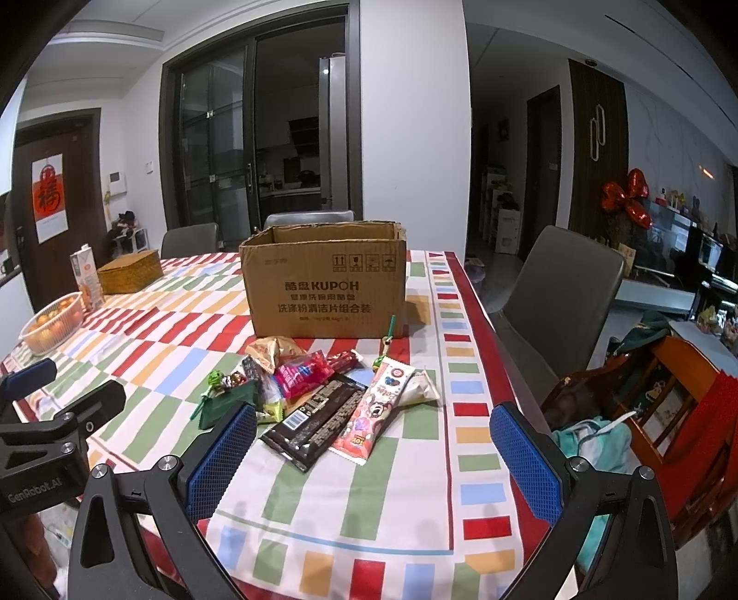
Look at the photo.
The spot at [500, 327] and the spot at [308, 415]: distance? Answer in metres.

0.792 m

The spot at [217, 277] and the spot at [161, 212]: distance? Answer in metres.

1.717 m

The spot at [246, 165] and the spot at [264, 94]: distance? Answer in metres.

2.563 m

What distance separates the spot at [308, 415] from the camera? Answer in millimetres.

277 mm

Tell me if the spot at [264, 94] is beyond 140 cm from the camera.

yes

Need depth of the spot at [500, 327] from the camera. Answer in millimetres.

892 mm

